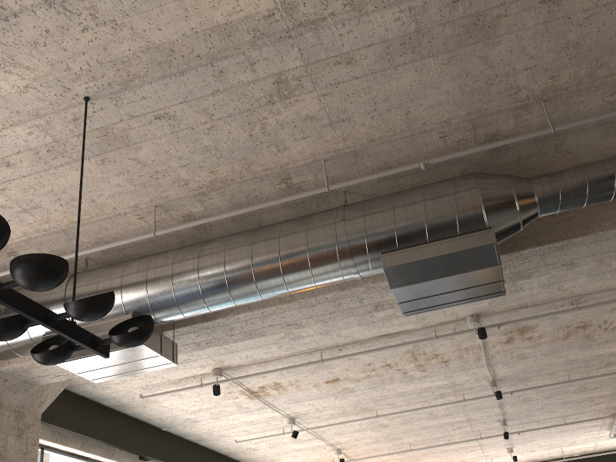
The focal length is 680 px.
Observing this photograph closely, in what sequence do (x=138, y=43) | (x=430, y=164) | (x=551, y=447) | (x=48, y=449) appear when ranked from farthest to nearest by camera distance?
(x=551, y=447) > (x=48, y=449) > (x=430, y=164) > (x=138, y=43)

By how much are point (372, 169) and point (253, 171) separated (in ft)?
2.44

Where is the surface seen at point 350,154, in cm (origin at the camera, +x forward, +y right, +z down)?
(411, 25, -46)

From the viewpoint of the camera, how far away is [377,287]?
15.3ft

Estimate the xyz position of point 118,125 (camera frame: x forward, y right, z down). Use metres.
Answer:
(3.67, -1.01, -0.56)

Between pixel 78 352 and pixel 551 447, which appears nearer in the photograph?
pixel 78 352

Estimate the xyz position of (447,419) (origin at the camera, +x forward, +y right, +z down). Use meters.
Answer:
(9.64, 1.99, 2.69)

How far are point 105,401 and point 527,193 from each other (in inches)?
207

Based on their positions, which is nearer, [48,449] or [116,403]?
[48,449]

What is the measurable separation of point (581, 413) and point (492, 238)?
24.8ft

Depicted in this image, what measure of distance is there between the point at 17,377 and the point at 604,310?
17.3ft

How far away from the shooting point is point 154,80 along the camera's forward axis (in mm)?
3404

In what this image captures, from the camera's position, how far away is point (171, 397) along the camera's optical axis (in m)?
7.42

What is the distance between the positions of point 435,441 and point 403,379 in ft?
12.2

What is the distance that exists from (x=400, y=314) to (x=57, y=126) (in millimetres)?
3481

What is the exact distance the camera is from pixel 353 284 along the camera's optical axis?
4.66 m

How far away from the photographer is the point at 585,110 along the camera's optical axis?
397 cm

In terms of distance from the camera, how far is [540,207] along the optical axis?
3.92 m

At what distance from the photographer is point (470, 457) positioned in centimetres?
1244

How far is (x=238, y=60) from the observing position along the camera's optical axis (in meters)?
3.35

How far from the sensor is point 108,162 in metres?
3.93

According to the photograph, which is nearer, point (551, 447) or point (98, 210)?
point (98, 210)

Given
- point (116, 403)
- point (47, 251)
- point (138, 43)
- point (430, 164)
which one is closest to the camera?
point (138, 43)
